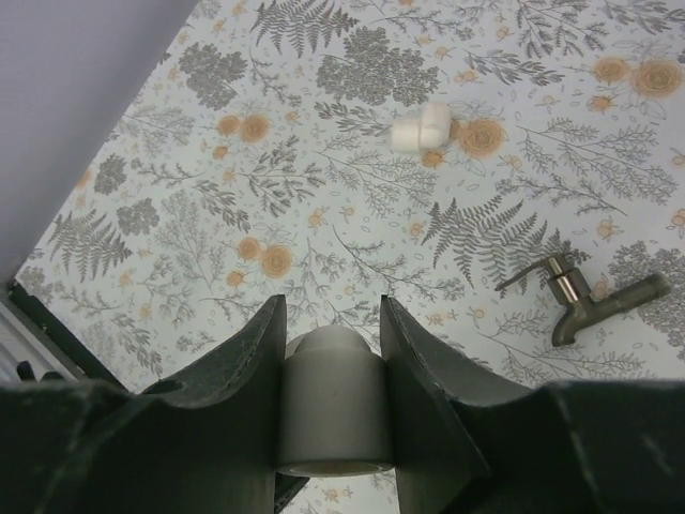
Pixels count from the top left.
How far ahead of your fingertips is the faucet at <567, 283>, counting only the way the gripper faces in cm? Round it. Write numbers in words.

Thirteen centimetres

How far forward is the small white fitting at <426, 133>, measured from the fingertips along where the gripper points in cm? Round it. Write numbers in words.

Twenty-nine centimetres

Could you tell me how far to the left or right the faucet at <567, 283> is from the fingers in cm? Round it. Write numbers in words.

Twenty-one centimetres to the right

